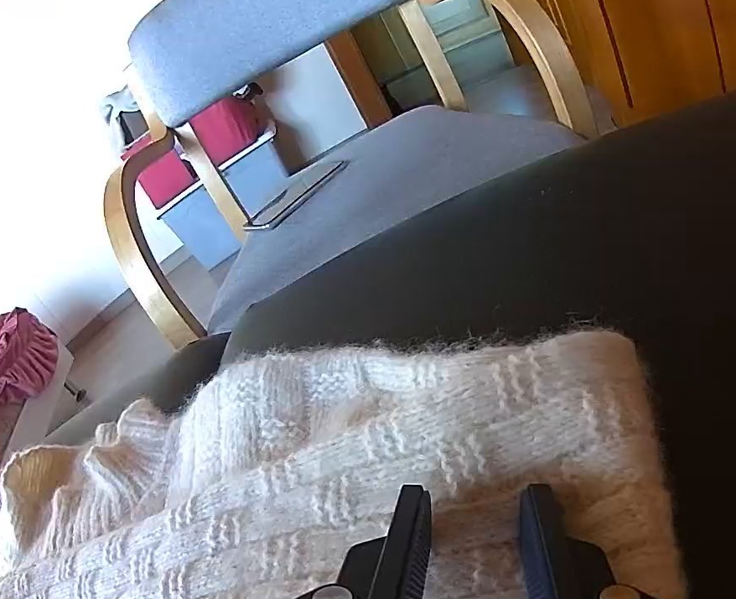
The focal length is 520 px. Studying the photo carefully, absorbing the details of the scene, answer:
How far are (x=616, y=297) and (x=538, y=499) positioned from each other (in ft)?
0.358

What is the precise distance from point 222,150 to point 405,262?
71.64 inches

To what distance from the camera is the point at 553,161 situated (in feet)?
0.965

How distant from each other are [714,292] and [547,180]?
13.5 cm

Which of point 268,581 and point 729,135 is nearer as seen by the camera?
point 268,581

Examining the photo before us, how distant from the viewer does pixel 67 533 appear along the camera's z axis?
216 millimetres

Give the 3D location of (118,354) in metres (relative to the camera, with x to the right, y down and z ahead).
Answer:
(-1.106, 0.203, 2.079)

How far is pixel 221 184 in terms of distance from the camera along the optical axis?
0.870 m

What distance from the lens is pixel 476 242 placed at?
26.2 cm

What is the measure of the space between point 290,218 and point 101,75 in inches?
78.62

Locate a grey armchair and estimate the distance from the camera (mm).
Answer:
(284,3), 734 mm

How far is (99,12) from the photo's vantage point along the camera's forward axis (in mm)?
1860

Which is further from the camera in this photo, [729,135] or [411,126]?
[411,126]

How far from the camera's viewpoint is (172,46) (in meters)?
0.739

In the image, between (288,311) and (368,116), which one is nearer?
(288,311)

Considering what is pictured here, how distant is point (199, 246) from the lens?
82.44 inches

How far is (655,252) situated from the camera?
19.2 cm

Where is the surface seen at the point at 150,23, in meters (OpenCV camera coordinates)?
(-0.383, -0.462, 0.725)
